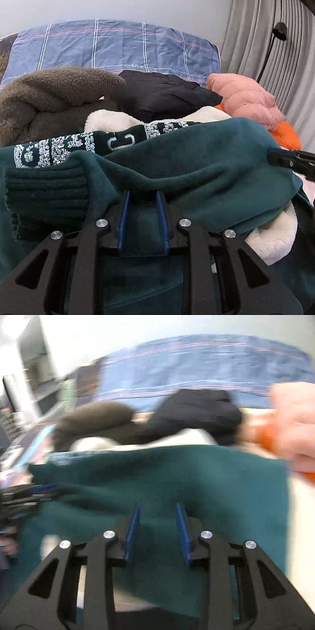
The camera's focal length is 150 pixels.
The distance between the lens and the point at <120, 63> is 690 millimeters.
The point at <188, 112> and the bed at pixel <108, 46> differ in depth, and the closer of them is the point at <188, 112>.
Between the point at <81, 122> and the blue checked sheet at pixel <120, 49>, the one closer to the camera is the point at <81, 122>.
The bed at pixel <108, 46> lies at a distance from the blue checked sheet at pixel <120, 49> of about 74 millimeters.
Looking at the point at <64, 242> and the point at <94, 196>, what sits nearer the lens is the point at <64, 242>.
